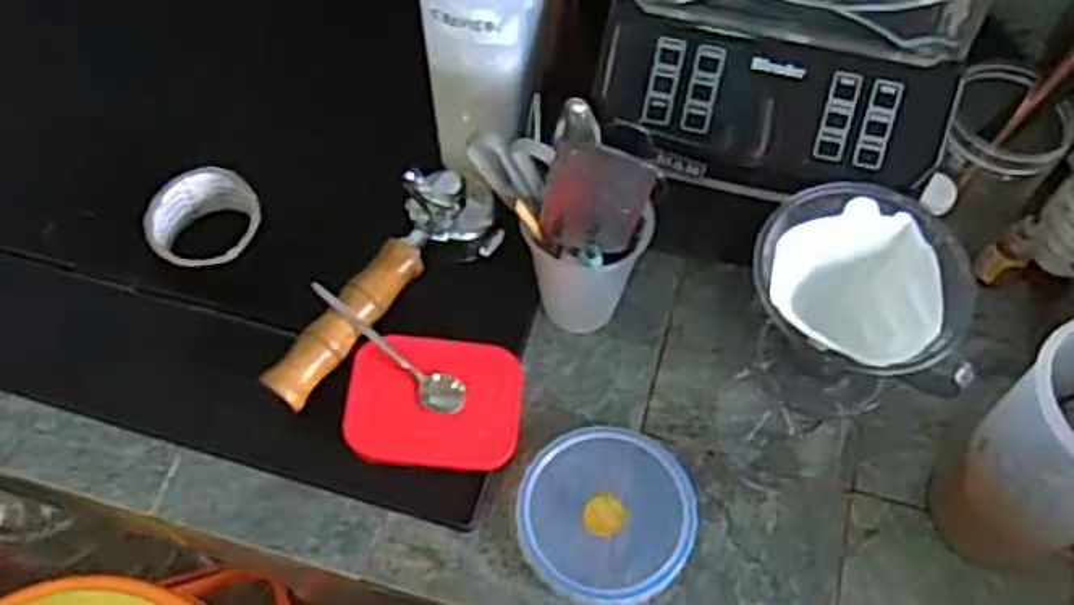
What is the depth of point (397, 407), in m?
0.663
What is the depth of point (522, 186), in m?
0.614
